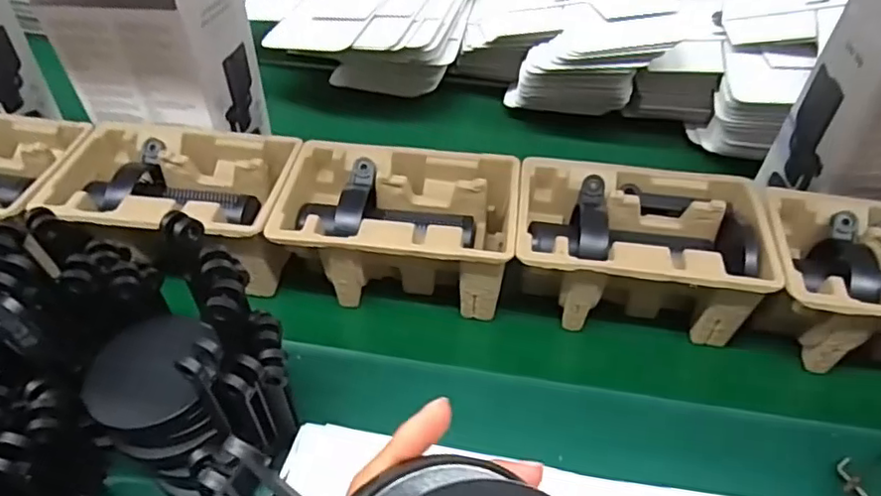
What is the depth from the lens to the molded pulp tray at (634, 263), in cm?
59.6
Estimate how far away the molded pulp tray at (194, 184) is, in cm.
63.0
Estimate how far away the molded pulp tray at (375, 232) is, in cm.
61.7
